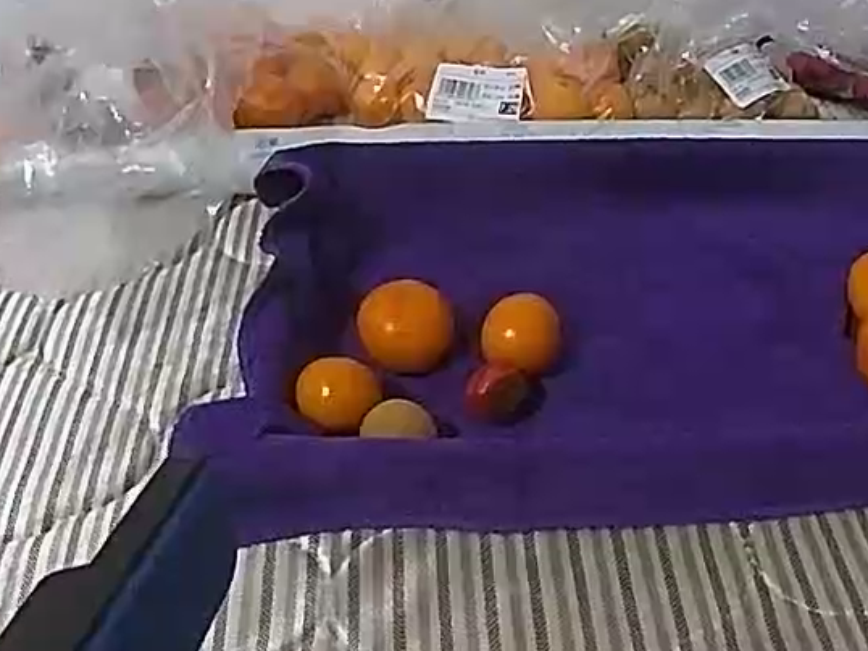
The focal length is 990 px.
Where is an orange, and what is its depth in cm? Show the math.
Pixel: (408, 325)
Opposite edges: (355, 326), (454, 326)
Span in the image = 454 - 355 = 99 px
Actual span: about 4.1 cm
Distance = focal length * actual span / span in the image = 990 * 4.1 / 99 = 41.0 cm
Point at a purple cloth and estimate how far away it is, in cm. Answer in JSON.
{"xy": [704, 391], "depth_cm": 40.4}
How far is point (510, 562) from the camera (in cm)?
33.6
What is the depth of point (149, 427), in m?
0.381
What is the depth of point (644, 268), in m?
0.473
